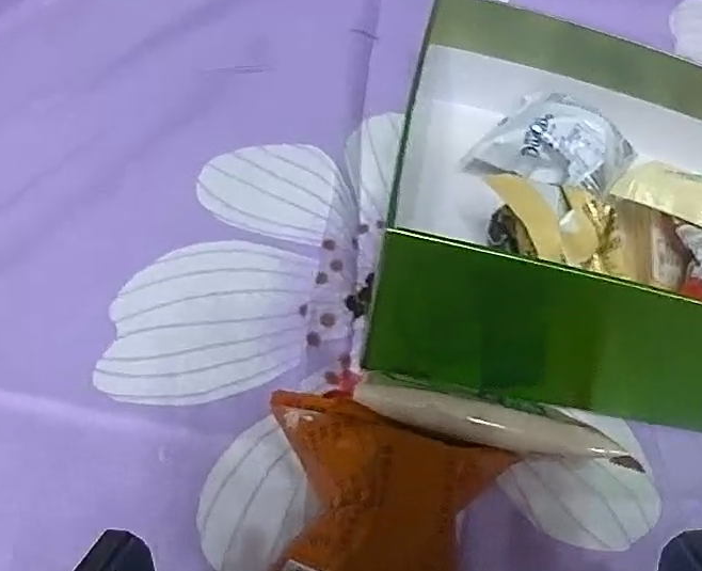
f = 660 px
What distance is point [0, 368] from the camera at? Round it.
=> 22 centimetres
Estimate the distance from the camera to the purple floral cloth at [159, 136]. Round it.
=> 31 centimetres
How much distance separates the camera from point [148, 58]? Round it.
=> 36 centimetres
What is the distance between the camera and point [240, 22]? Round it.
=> 40 centimetres
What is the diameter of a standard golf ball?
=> A standard golf ball is about 43 mm in diameter.
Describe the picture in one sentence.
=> An open green box holding wrapped items sits on a purple cloth with white flowers, with an orange packet and a pale, long item beside it.
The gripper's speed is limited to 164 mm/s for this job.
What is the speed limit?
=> 164 mm/s
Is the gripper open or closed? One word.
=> Open
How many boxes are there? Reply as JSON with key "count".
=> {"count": 1}
